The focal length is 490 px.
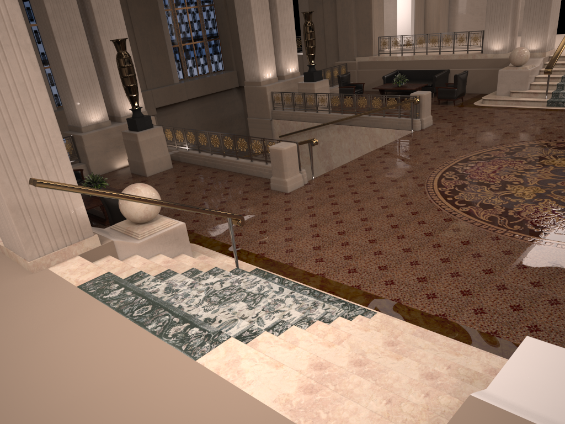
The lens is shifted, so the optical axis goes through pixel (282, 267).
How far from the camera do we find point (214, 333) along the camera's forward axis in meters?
3.56

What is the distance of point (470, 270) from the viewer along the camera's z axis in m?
5.79

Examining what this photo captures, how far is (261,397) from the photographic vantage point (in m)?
2.92

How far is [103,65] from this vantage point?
11360 mm

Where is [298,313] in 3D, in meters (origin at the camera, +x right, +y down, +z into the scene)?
(0.14, 0.41, 4.37)

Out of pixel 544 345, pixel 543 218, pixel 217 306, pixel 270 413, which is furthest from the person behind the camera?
pixel 543 218

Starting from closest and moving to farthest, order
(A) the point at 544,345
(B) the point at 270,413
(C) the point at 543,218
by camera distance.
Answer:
1. (B) the point at 270,413
2. (A) the point at 544,345
3. (C) the point at 543,218

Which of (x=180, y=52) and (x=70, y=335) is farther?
(x=180, y=52)

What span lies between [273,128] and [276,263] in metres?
9.50

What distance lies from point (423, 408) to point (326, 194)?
6.13 meters

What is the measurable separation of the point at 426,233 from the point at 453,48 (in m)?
11.0

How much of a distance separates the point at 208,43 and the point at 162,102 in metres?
4.12

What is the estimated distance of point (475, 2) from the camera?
19204 mm

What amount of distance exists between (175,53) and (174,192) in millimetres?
13331

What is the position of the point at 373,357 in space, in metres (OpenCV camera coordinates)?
(0.69, 0.69, 3.72)

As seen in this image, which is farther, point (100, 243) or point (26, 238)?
point (100, 243)

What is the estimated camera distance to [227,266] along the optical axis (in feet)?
19.5

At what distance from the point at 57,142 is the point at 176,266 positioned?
68.0 inches

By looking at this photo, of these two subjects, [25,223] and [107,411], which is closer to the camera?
[107,411]

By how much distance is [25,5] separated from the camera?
1608 cm

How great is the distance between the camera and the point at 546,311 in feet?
16.2

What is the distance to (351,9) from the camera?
1679 cm

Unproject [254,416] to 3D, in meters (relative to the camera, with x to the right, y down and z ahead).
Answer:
(-0.16, 0.85, 2.79)
